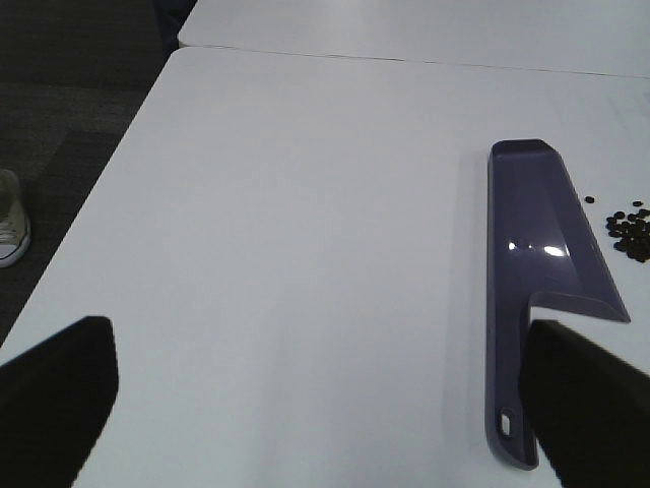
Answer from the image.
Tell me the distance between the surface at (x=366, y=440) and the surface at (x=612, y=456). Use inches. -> Just about 10.7 inches.
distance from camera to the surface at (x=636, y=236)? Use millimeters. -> Maybe 454 millimeters.
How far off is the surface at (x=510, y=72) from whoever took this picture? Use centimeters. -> Maybe 63.4 centimeters.
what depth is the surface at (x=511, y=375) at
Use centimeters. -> I'd say 36.2 centimeters.
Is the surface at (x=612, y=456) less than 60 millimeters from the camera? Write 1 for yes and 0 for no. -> 0
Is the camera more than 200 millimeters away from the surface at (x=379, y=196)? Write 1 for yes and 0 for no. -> 1
